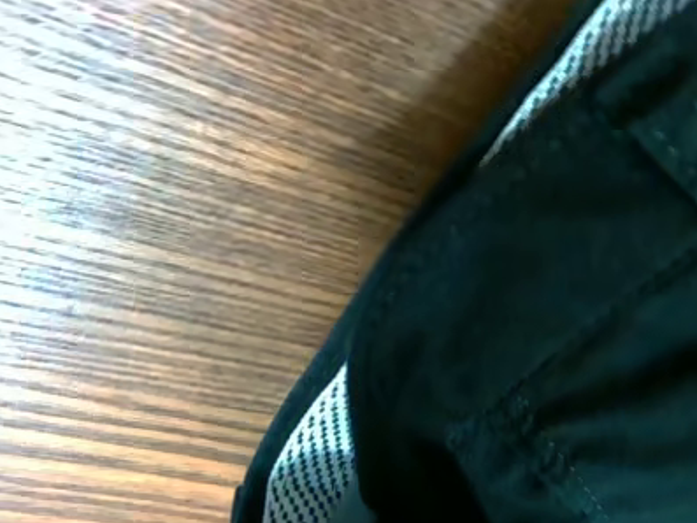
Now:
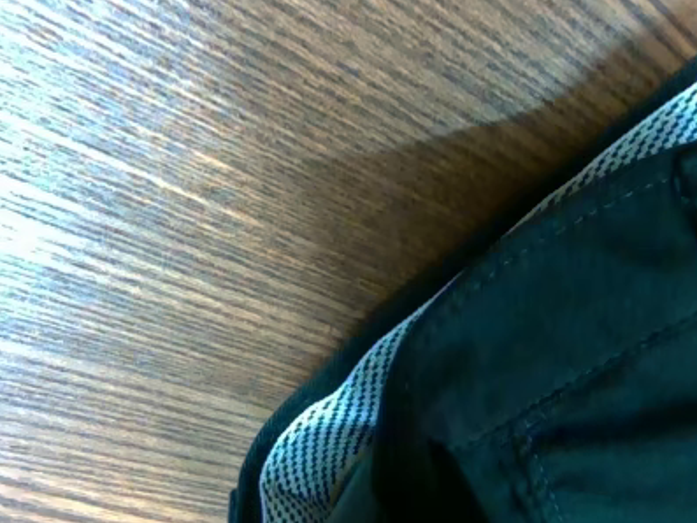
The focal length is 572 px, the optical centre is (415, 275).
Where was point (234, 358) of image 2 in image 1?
[87, 175]
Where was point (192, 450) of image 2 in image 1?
[74, 304]
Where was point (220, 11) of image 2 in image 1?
out of view
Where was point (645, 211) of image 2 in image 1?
moved
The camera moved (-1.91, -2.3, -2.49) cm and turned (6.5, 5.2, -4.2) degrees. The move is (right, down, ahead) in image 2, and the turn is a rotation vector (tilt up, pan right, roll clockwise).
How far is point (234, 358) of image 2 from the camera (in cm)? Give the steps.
In image 1: (87, 175)
Lens distortion: small
With the camera's turn undone = (87, 175) rotated by (-6.5, -5.2, 4.2) degrees = (27, 210)
Disparity in x = 27 - 234 = -207 px
Pixels from centre = 27 - 415 = -388 px
Depth = (focal length * move right - pixels from centre * move ahead) / disparity = (572 * (-1.91) - (-388) * (-2.49)) / (-207) = (-1092.52 - 966.12) / (-207) = -2058.64 / (-207) = 9.9 cm
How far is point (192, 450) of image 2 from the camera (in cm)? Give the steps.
In image 1: (74, 304)
Lens distortion: small
With the camera's turn undone = (74, 304) rotated by (-6.5, -5.2, 4.2) degrees = (-8, 345)
Disparity in x = -8 - 192 = -200 px
Pixels from centre = -8 - 415 = -423 px
Depth = (focal length * move right - pixels from centre * move ahead) / disparity = (572 * (-1.91) - (-423) * (-2.49)) / (-200) = (-1092.52 - 1053.27) / (-200) = -2145.79 / (-200) = 10.7 cm
